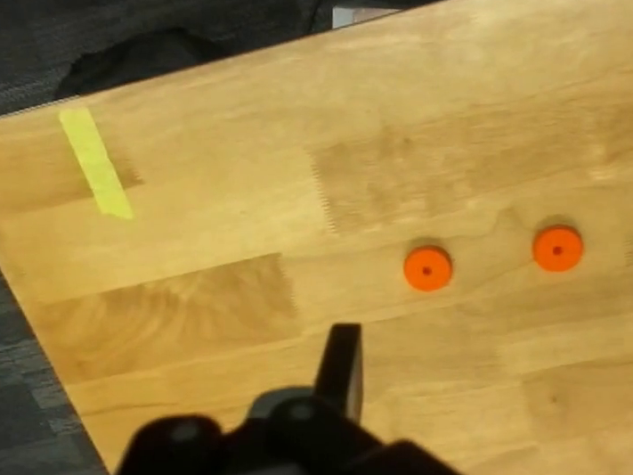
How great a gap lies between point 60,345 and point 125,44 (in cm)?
70.0

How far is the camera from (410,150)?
1.588 feet

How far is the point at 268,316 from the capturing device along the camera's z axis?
554 mm

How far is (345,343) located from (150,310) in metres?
0.455

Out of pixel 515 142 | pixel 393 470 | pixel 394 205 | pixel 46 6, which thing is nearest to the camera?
pixel 393 470

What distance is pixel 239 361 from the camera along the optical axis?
57.5 centimetres

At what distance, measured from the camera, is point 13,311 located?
1.544 metres

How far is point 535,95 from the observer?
1.492 ft

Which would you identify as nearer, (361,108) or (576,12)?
(576,12)

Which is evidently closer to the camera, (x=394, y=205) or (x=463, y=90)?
(x=463, y=90)

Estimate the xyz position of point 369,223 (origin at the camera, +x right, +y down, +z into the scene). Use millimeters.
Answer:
(42, -11, 509)

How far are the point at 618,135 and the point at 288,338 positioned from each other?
30.8 cm

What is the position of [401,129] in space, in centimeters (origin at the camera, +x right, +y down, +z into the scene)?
(6.3, -7.9, 48.0)

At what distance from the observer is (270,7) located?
1209 millimetres

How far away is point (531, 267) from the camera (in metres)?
0.499

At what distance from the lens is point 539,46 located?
1.455 feet

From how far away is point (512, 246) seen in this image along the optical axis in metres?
0.495

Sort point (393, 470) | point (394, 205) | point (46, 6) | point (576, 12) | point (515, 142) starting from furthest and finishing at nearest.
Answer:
point (46, 6) > point (394, 205) > point (515, 142) > point (576, 12) > point (393, 470)

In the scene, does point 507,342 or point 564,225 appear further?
point 507,342

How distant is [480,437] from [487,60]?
0.323 metres

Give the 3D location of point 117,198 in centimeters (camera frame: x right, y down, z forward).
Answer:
(-15.2, -3.0, 54.0)

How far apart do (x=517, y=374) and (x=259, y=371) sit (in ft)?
0.730

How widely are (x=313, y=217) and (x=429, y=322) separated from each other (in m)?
0.128
